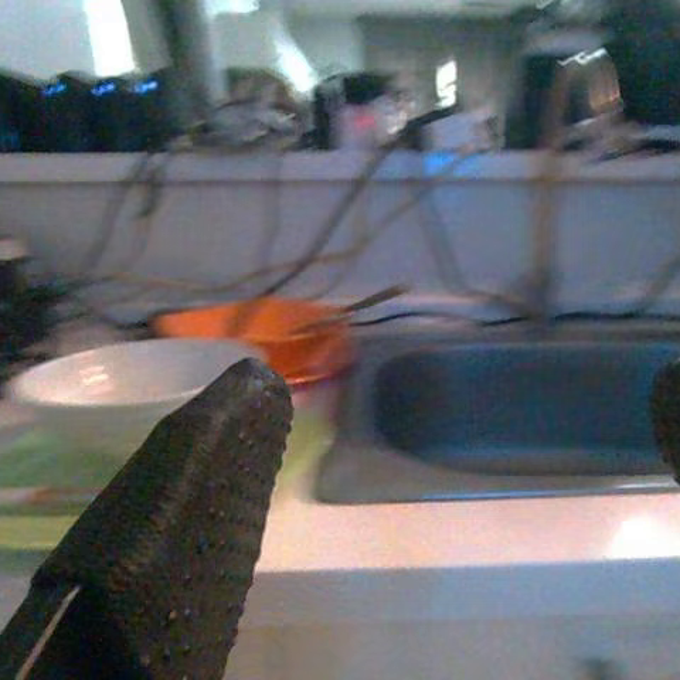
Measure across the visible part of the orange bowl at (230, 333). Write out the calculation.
Physical size ~ 20.8 cm
Edge pixels: (153, 325), (350, 347)
Size in the image = sqrt((350 - 153)**2 + (347 - 325)**2) = 198 px
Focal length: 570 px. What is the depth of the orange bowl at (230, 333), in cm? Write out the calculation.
Depth = focal length * physical size / size in the image = 570 * 20.8 / 198 = 59.9 cm
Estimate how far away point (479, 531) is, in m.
0.339
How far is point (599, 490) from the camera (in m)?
0.378
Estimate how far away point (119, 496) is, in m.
0.064
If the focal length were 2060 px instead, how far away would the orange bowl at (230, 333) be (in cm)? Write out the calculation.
Depth = focal length * physical size / size in the image = 2060 * 20.8 / 198 = 216.4 cm
